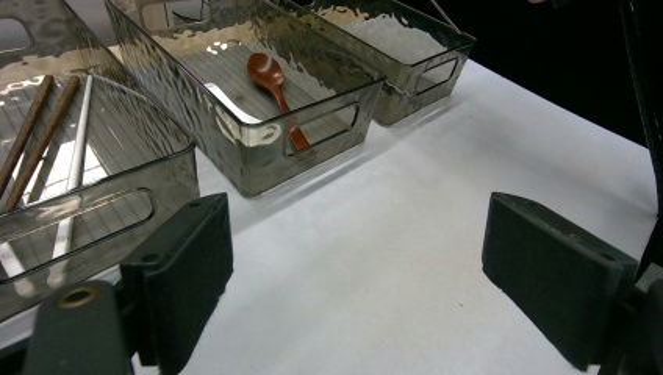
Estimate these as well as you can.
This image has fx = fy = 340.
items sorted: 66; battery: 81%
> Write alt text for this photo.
A robot gripper faces a white table with clear, smoky bins holding utensils.
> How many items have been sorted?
66 items have been sorted.
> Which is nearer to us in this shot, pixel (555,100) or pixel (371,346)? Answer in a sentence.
Between pixel (555,100) and pixel (371,346), the one closer to the camera is pixel (371,346).
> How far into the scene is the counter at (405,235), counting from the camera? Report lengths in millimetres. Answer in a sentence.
From where the picture was taken, the counter at (405,235) is about 286 mm away.
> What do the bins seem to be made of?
They seem to be made of see-through, tinted plastic.
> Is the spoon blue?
No, it's reddish-brown.
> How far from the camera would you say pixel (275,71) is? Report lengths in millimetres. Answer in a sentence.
Seen from the camera, pixel (275,71) lies at a depth of 388 mm.
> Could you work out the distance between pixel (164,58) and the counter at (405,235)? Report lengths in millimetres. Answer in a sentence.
From pixel (164,58) to the counter at (405,235) it is 250 mm.
